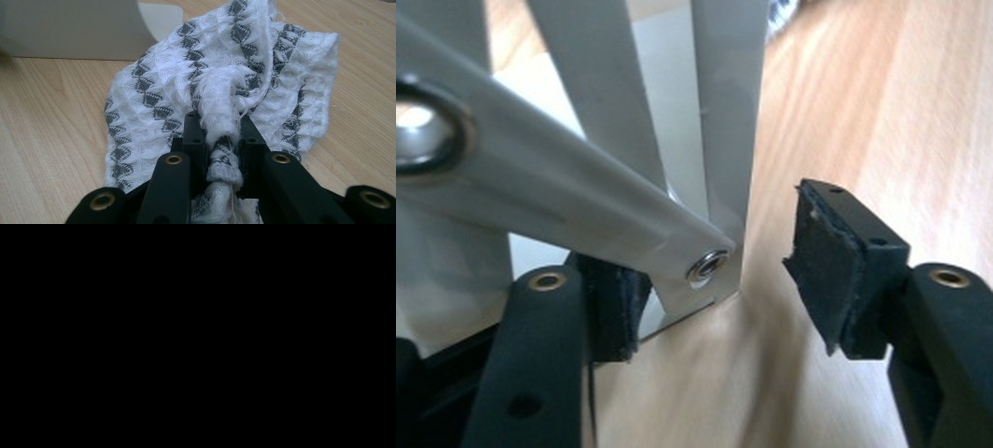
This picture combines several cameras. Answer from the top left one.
Compare the cloth located at (x=187, y=70) with the rack located at (x=70, y=28): which one is closer to the camera?
Answer: the cloth
Tell me how far into the scene point (x=94, y=75) sits, measured from the camera. (Unit: m)
Answer: 0.162 m
If I'm looking through this camera, how far away is point (x=367, y=167) (m)?
Answer: 0.142 m
